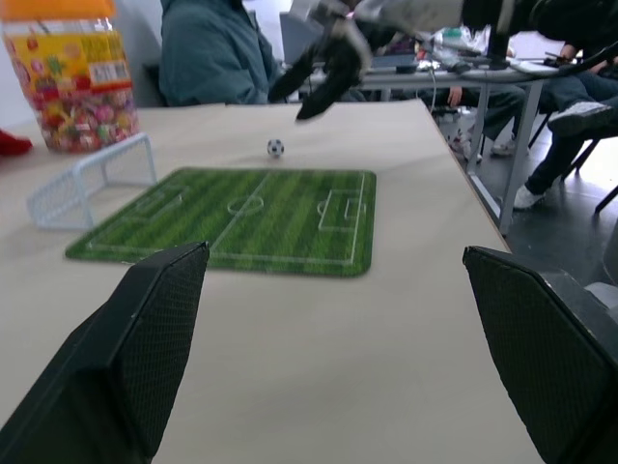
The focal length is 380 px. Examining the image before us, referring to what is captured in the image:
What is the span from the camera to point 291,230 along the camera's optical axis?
0.298 metres

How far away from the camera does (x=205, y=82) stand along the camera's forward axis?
0.926 metres

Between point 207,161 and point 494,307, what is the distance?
1.407 ft

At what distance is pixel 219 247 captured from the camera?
11.11 inches

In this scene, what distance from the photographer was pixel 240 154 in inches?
19.22

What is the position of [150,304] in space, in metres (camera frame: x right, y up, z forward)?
(-0.028, -0.013, 0.066)

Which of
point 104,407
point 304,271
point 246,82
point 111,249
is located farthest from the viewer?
point 246,82

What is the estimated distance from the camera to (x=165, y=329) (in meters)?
0.072

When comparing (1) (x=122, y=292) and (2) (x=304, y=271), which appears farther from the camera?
(2) (x=304, y=271)

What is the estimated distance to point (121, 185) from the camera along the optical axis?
41.0cm

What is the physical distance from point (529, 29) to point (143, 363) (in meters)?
0.449

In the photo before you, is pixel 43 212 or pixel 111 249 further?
pixel 43 212

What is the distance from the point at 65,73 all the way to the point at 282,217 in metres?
0.395

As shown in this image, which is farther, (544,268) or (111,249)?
(111,249)

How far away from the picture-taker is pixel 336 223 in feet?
0.999

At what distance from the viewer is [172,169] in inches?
17.61

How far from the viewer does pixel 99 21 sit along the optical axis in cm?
49.4

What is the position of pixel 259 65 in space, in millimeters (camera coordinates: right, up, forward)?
(-137, 465, 1045)

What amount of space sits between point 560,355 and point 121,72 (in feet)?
2.007

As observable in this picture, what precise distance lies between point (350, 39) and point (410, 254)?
0.755 ft

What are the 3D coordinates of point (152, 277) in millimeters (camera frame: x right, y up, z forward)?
(-30, -8, 72)

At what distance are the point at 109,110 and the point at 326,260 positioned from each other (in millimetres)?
450

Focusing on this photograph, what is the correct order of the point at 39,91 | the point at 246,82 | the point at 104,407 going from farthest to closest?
the point at 246,82 → the point at 39,91 → the point at 104,407
